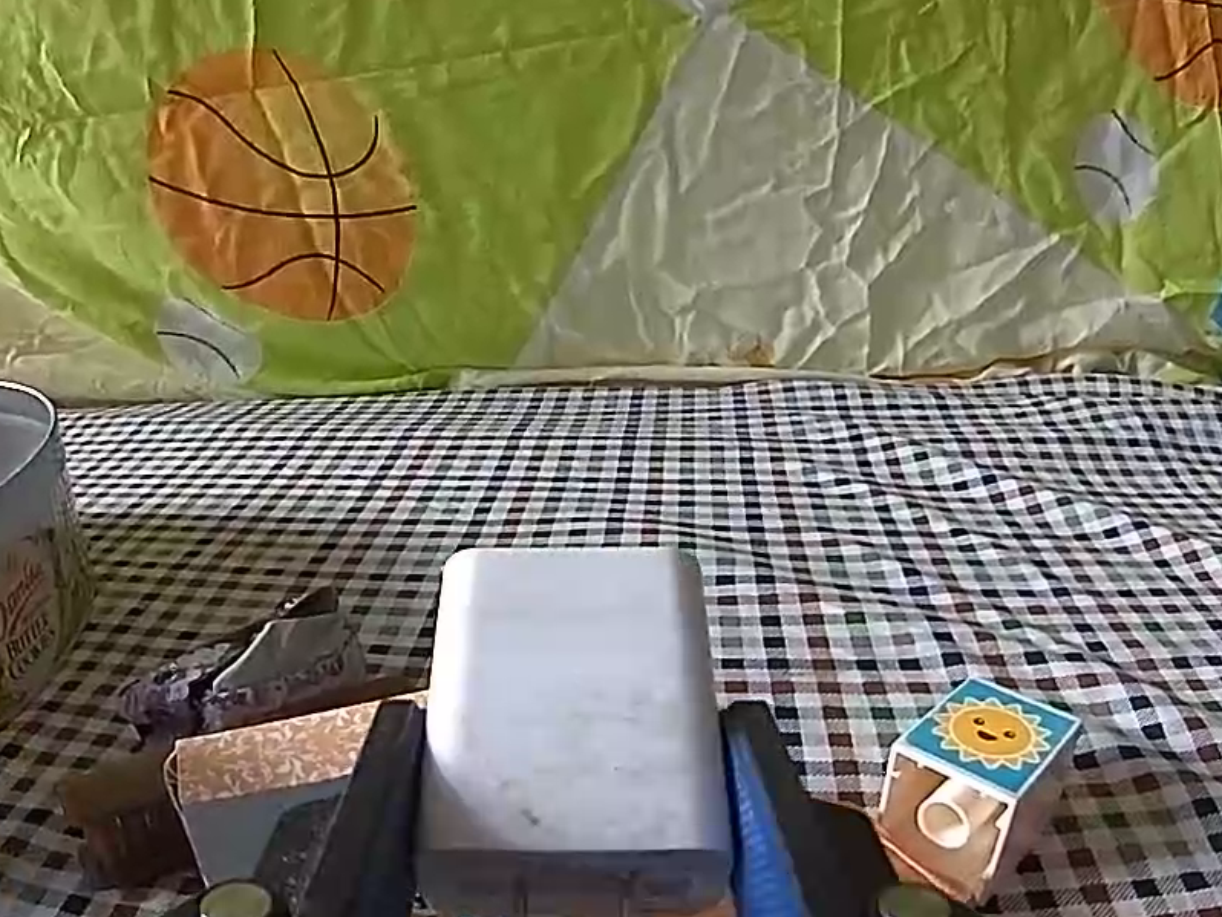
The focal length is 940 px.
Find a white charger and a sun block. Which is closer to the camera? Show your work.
White charger: pixel (573, 732), depth ≈ 11.1 cm
Sun block: pixel (979, 778), depth ≈ 17.4 cm
Comparison: 11.1 < 17.4
Closer to the camera: white charger
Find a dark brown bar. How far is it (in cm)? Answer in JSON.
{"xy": [129, 809], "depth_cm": 18.5}
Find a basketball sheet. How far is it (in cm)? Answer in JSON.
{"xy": [405, 43], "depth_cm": 45.9}
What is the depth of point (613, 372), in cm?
54.2
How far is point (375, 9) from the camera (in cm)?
45.2
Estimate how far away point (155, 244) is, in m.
0.502
